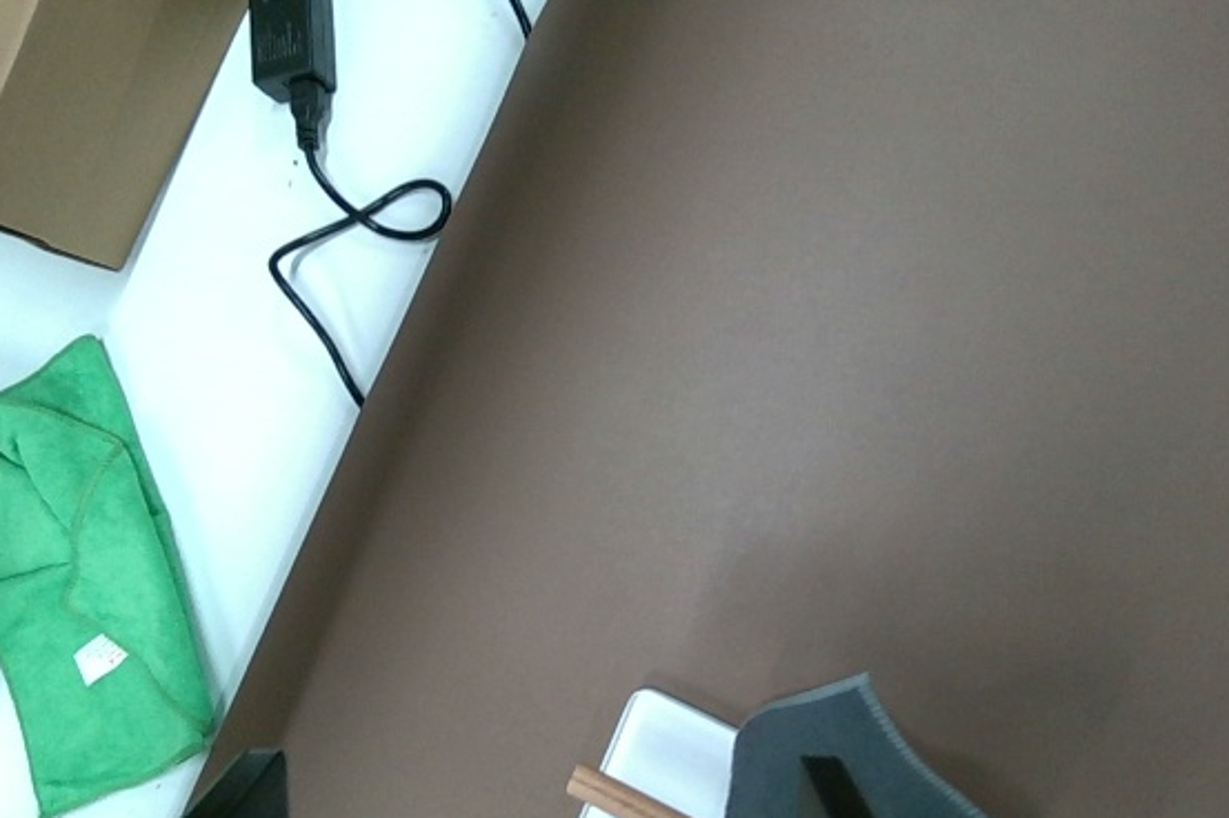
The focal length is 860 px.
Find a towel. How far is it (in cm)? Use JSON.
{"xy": [43, 487], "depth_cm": 55.3}
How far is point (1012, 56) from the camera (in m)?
0.47
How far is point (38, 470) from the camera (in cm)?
55.2
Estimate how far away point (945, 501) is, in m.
0.45
